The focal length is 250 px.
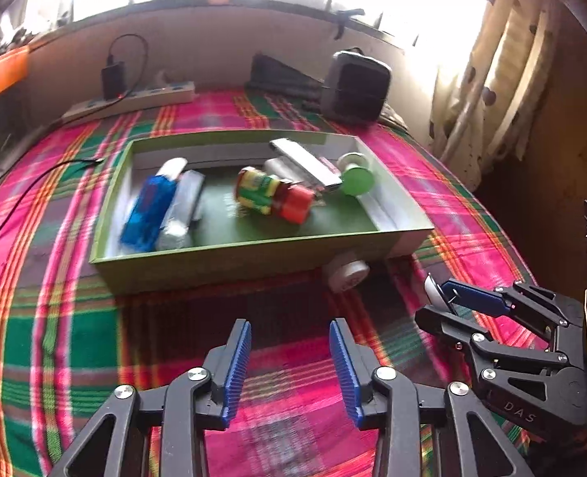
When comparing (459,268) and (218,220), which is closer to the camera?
(218,220)

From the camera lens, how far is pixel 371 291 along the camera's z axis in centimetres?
17.3

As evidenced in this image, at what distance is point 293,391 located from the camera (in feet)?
0.38

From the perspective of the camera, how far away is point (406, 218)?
0.21 m

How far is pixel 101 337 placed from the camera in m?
0.11

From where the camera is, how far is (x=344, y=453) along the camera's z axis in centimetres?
9.5

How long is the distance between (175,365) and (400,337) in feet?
0.47

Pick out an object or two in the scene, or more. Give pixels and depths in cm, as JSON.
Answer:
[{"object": "blue case", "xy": [148, 212], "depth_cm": 14.3}]

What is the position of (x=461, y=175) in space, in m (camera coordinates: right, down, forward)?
(0.446, -0.179, 0.551)

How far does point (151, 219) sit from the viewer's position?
0.14 meters

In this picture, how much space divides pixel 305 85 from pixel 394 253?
17.16 inches

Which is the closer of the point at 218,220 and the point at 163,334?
the point at 163,334

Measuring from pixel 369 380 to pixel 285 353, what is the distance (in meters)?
0.07

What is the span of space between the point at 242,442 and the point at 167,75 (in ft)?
1.88

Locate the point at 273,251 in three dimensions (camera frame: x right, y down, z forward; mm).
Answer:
(-11, 7, 142)

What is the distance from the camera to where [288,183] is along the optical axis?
182 millimetres

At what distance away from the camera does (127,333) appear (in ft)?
0.38

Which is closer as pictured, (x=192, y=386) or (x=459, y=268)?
(x=192, y=386)
